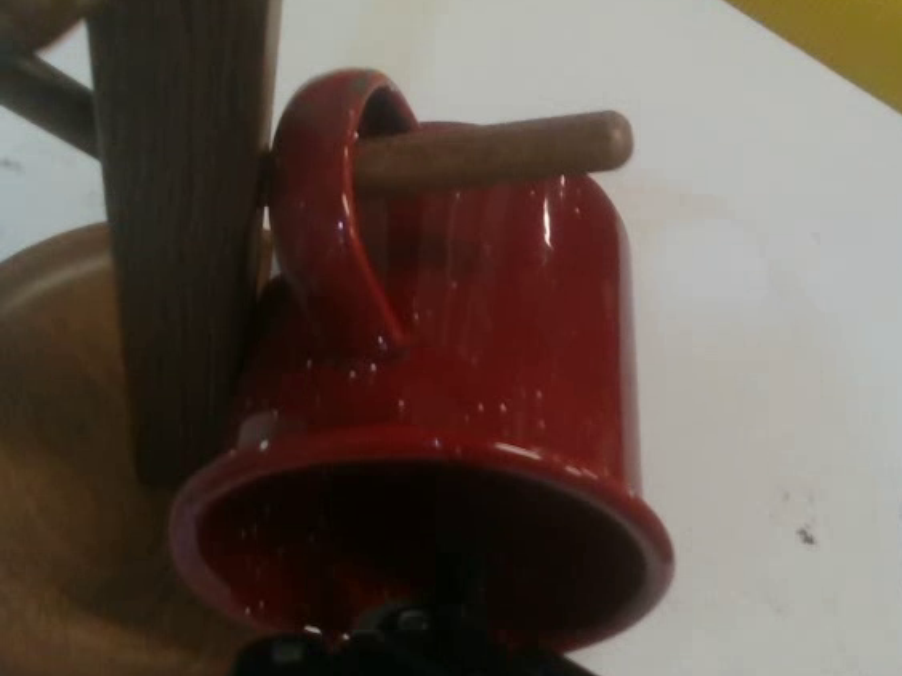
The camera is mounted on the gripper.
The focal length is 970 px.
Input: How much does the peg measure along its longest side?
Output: It's 0.044 metres long.
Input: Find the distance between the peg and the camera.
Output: The camera is 0.149 metres from the peg.
